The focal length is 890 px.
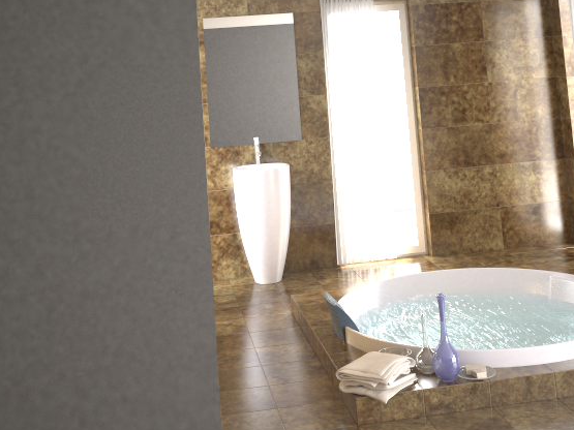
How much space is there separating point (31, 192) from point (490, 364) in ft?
8.25

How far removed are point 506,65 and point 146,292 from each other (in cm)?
501

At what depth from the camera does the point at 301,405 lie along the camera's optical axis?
194 inches

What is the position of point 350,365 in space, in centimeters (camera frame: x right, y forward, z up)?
(31, 477, -71)

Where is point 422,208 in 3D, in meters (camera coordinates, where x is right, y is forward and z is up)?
(1.17, 8.02, 0.07)

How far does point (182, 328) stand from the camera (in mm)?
3815

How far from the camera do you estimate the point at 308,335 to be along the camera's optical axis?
591 centimetres

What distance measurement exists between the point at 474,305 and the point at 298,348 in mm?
1200

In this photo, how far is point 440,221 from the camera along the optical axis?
7.93 meters

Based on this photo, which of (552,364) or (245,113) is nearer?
(552,364)

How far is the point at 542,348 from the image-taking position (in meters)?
4.87

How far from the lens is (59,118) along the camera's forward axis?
361cm

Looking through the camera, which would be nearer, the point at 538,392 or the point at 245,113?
the point at 538,392

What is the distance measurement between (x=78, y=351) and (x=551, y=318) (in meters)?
3.13

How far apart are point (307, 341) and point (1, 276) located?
264 cm

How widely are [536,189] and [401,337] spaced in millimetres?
2973

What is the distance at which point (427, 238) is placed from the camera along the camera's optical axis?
317 inches

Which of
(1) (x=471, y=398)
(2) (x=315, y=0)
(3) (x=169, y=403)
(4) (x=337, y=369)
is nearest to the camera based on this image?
(3) (x=169, y=403)

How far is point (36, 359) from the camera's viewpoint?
3748 mm

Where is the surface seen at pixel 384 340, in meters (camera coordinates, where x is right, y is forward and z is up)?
(0.52, 5.14, -0.64)

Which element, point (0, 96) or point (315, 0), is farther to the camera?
point (315, 0)

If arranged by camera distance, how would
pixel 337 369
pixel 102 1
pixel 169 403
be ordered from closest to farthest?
pixel 102 1, pixel 169 403, pixel 337 369

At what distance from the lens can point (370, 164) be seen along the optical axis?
304 inches
